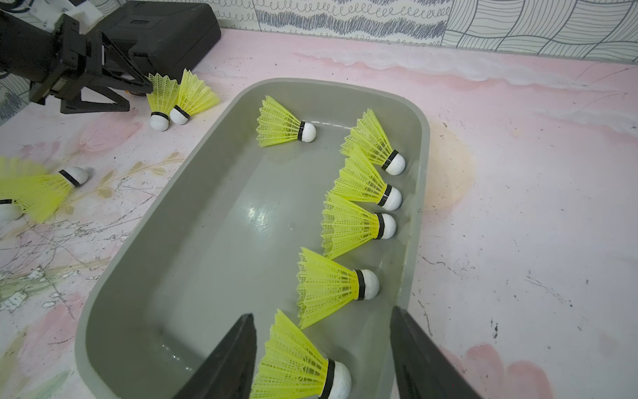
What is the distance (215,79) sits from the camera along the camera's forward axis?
45.3cm

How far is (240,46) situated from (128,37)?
0.20m

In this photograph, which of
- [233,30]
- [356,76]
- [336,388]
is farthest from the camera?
[233,30]

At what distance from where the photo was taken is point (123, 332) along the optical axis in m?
0.22

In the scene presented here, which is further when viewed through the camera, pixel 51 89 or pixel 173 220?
pixel 51 89

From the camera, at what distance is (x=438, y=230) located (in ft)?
0.86

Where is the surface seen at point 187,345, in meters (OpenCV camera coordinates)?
(-0.129, 0.134, 0.235)

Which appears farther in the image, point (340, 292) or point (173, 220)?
point (173, 220)

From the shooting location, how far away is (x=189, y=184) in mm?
273

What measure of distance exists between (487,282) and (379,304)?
4.42 inches

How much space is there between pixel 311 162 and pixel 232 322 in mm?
200

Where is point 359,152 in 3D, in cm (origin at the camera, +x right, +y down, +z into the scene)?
(4.5, -4.9, 25.7)

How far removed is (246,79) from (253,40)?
0.446 ft

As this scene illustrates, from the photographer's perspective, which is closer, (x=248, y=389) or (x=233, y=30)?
(x=248, y=389)

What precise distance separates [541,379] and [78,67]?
55.7cm

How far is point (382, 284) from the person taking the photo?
23.2cm

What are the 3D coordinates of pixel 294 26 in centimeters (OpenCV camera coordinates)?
(-5.7, -37.0, 52.5)

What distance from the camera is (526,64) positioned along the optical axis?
379 millimetres

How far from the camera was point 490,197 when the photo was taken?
276 mm

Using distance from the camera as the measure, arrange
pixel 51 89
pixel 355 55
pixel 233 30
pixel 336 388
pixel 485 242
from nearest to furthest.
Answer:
pixel 336 388
pixel 485 242
pixel 51 89
pixel 355 55
pixel 233 30

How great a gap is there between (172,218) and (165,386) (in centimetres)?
14.4

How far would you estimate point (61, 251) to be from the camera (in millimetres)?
304

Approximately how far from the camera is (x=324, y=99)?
32.7cm
